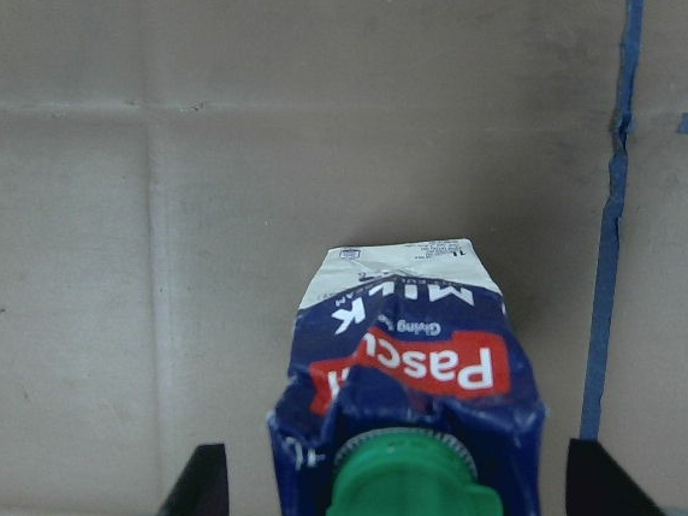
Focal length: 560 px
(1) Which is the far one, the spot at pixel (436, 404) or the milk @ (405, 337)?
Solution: The milk @ (405, 337).
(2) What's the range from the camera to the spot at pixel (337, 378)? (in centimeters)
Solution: About 14 centimeters.
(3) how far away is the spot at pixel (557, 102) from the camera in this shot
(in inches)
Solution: About 11 inches.
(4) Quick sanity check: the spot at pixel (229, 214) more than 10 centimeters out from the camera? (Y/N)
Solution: Y.
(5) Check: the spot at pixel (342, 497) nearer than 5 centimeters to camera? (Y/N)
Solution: N.
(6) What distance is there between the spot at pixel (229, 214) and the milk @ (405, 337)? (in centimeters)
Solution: About 18 centimeters.
